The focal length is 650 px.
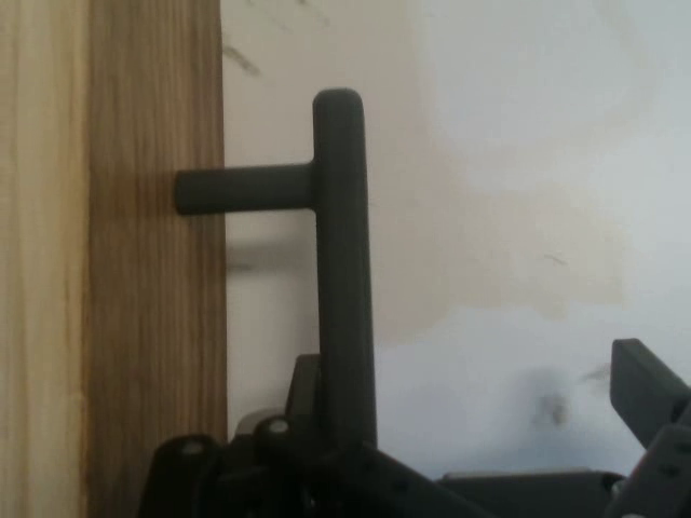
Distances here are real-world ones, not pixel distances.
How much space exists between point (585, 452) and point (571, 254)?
0.234 ft

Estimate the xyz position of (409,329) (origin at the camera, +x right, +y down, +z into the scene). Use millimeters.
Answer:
(24, 27, 246)

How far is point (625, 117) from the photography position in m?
0.25

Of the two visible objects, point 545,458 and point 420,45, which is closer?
point 545,458

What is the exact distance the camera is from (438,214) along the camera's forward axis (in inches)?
9.84

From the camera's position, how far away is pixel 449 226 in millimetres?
249

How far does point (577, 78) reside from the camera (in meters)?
0.25

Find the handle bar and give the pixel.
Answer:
(343, 269)

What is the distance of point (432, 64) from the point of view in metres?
0.26

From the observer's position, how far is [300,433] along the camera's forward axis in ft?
0.40

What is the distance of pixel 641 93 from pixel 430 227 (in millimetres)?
93

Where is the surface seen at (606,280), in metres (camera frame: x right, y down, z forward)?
(0.095, 0.008, 0.241)

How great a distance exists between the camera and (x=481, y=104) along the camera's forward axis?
25.3 cm

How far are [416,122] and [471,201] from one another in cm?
3.8

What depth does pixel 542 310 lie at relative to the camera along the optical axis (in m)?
0.24

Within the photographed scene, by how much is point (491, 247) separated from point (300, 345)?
0.267 feet
